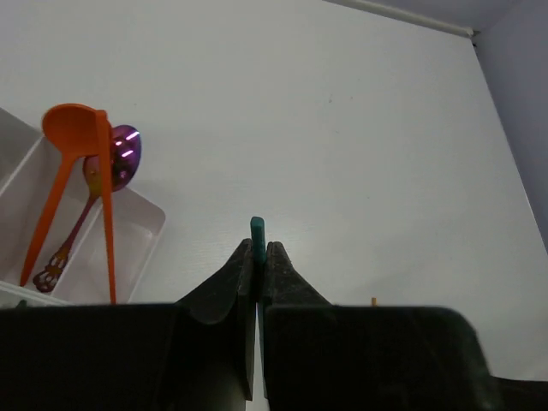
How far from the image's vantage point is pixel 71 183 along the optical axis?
284 millimetres

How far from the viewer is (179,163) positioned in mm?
370

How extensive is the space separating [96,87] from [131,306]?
0.390m

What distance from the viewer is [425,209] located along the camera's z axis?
53.1 cm

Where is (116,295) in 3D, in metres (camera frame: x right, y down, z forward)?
(-0.142, 0.076, 0.295)

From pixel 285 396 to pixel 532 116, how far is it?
90.7 centimetres

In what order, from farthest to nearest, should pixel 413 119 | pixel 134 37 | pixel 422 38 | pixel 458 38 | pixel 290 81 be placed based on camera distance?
1. pixel 458 38
2. pixel 422 38
3. pixel 413 119
4. pixel 290 81
5. pixel 134 37

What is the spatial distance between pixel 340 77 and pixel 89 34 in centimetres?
34.6

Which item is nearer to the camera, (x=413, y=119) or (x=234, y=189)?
(x=234, y=189)

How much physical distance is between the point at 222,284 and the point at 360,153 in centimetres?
44.3

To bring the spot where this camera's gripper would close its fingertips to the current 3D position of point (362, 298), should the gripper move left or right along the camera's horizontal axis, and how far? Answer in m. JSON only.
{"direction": "right", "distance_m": 0.117}

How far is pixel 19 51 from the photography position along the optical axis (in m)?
0.328

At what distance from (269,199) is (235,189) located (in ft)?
0.146

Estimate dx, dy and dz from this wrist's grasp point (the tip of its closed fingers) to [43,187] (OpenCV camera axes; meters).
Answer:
(-0.162, -0.032, 0.090)

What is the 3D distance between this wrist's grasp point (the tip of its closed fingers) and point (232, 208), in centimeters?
23.9

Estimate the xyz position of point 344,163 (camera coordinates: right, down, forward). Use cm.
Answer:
(9.8, -6.8, 48.0)

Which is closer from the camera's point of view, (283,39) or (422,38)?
(283,39)

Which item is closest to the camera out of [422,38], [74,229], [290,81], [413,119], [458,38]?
[74,229]

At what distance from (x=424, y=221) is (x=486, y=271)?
15.3 cm

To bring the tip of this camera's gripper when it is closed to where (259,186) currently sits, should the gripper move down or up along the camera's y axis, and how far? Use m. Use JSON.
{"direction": "up", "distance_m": 0.046}

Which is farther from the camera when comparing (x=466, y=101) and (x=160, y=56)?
(x=466, y=101)

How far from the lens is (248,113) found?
0.430m

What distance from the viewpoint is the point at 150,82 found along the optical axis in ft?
1.251

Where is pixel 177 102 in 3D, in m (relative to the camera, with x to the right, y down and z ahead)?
(-0.115, -0.126, 0.390)

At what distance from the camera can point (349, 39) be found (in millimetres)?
563

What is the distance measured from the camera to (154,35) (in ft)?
1.314

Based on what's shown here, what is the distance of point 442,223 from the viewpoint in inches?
21.25
